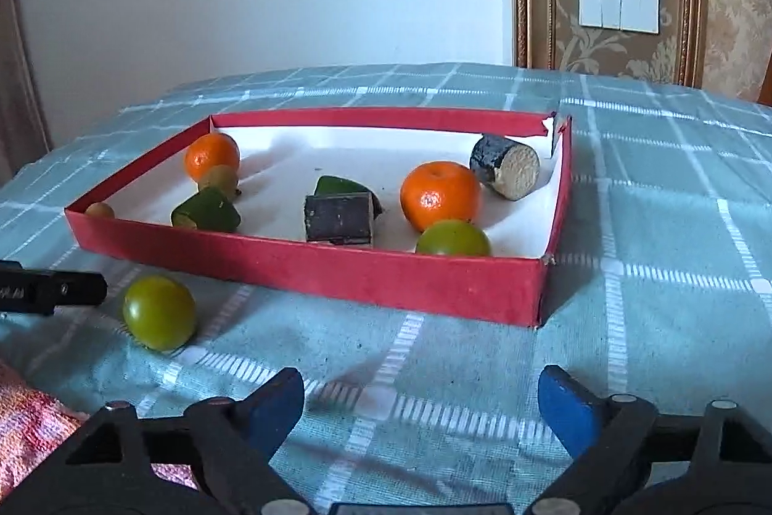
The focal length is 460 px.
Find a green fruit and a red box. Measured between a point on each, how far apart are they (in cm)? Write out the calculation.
Green fruit: pixel (452, 238), depth ≈ 19.7 cm
Red box: pixel (328, 274), depth ≈ 20.2 cm
Offset in the image plane ≈ 5.7 cm
Depth offset = 20.2 − 19.7 = 0.5 cm
Total distance = √(offset in the image plane² + depth offset²) = √(5.7² + 0.5²) = 5.7 cm
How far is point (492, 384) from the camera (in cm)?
17.0
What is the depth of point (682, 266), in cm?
22.3
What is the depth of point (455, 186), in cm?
23.8
